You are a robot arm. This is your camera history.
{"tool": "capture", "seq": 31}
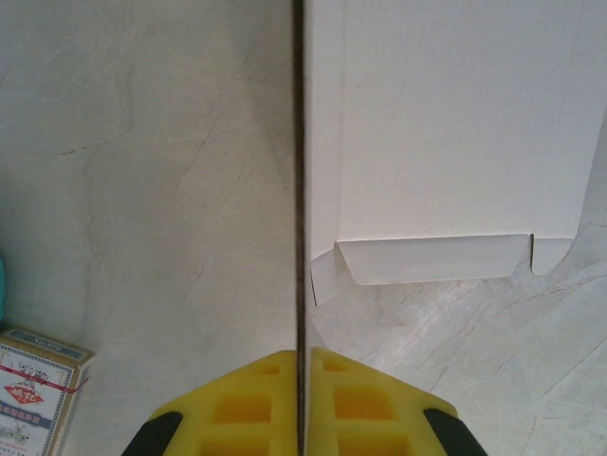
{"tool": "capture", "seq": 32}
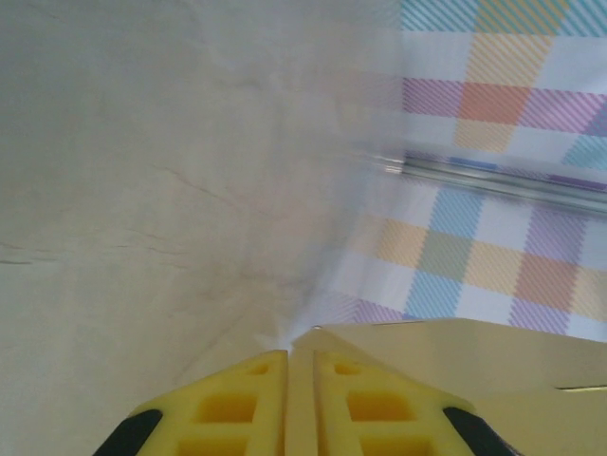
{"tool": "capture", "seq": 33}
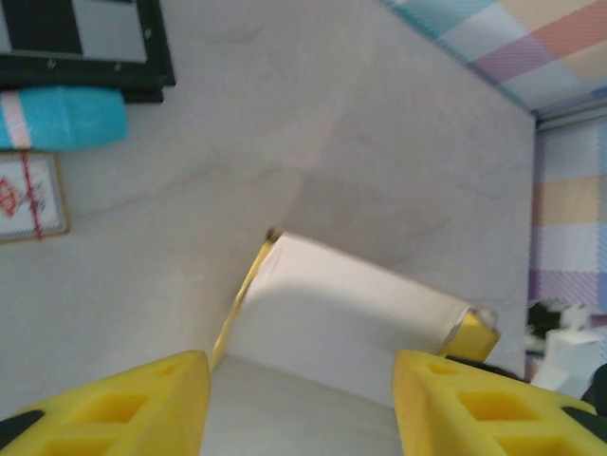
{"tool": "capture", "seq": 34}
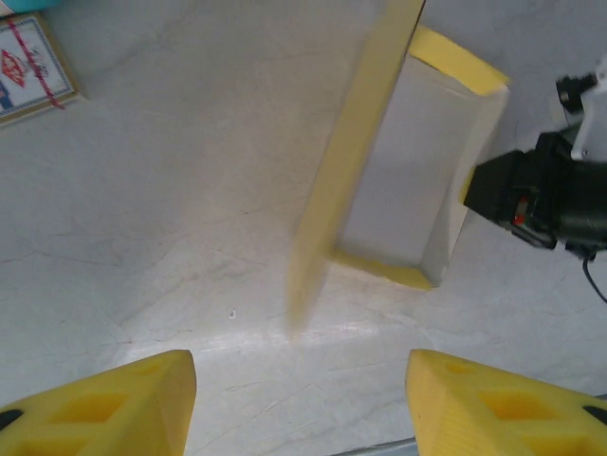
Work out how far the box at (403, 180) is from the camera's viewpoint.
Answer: 35.5 cm.
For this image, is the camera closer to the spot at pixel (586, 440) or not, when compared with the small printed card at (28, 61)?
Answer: Yes.
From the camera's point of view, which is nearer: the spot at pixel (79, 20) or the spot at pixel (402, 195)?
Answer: The spot at pixel (79, 20).
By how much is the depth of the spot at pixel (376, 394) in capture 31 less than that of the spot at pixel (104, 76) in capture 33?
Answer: 18.8 cm.
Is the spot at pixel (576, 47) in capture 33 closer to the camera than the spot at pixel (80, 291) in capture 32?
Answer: No.
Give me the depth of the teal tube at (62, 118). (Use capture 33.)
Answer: 24.1 cm.
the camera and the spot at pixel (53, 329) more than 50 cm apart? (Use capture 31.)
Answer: No.
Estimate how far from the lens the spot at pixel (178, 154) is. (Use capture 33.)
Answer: 32.3 cm.
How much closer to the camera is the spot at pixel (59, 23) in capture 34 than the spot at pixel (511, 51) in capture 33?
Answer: 29.8 cm.
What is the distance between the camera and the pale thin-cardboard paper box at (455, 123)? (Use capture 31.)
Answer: 22.9 cm.
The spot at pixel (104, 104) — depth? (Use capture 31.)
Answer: 23.6 cm.
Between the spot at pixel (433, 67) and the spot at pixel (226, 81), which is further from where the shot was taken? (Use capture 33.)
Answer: The spot at pixel (433, 67).
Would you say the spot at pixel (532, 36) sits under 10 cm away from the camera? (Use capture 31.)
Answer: No.
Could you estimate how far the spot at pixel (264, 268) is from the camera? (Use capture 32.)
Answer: 25.5 cm.
